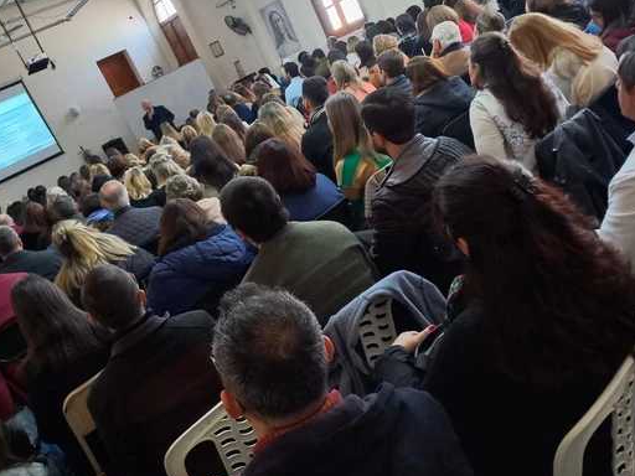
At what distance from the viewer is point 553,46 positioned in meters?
2.54

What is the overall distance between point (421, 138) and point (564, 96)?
79cm

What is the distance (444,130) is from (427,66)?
0.36 meters

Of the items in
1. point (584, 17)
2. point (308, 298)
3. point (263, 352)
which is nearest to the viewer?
point (263, 352)

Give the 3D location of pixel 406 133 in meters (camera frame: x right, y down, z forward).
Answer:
(0.32, -0.38, 2.19)

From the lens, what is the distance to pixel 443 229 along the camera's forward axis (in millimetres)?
1193

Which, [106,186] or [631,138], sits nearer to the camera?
[631,138]

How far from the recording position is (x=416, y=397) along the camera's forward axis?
3.34ft

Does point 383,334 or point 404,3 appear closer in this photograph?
point 383,334

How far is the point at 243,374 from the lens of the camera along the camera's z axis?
1.01 meters

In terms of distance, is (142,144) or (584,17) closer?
(584,17)

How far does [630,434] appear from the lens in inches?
48.3

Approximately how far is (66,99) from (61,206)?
9.24m

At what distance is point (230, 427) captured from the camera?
61.6 inches

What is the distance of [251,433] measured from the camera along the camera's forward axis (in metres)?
1.59

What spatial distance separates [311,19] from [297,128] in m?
6.18

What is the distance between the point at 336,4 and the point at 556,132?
7.82 m

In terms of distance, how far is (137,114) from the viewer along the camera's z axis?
11.6 meters

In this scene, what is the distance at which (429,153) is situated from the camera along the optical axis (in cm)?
215

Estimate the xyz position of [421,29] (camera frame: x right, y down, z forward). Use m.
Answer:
(0.82, -1.67, 4.83)

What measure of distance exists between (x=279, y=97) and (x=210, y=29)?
610cm

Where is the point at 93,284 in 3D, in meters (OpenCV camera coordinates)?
(-0.70, 0.14, 1.85)

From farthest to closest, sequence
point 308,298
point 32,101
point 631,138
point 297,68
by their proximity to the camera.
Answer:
point 32,101 → point 297,68 → point 308,298 → point 631,138
